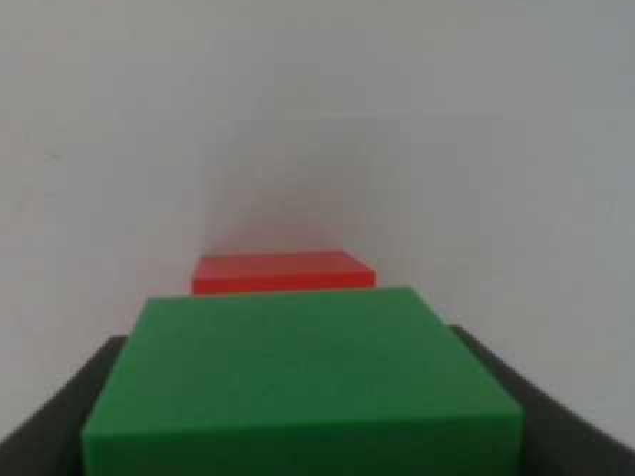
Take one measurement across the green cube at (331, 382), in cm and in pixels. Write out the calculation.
True size ≈ 5.5 cm
Opposite edges: (108, 382), (495, 382)
Size in pixels = 495 - 108 = 387 px
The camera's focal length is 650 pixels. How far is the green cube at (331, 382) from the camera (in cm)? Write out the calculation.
Depth = focal length × true size / size in pixels = 650 × 5.5 / 387 = 9.2 cm
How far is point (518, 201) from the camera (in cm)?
22.7
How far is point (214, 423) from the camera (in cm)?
9.1
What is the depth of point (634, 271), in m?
0.231
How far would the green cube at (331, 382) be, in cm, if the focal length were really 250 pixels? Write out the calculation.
Depth = focal length × true size / size in pixels = 250 × 5.5 / 387 = 3.6 cm
